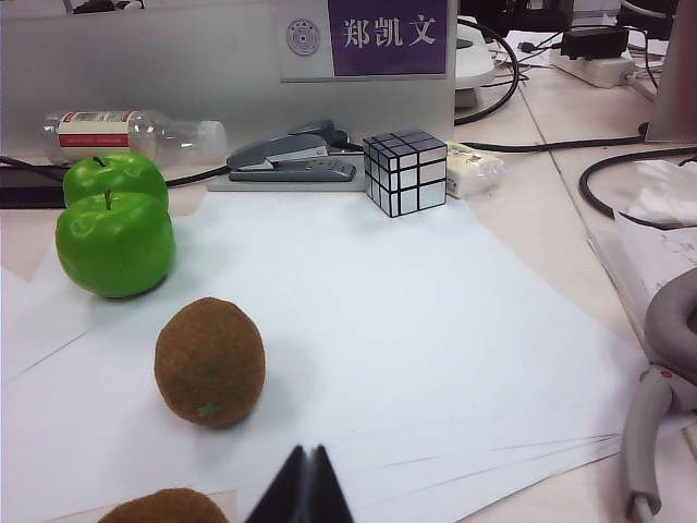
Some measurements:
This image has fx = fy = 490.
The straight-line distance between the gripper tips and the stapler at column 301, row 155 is 44.6 centimetres.
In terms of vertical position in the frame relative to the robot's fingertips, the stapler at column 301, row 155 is further up.
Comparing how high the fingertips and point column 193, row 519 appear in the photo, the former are higher.
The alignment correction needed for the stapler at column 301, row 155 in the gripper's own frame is 5.6 centimetres left and 9.5 centimetres down.
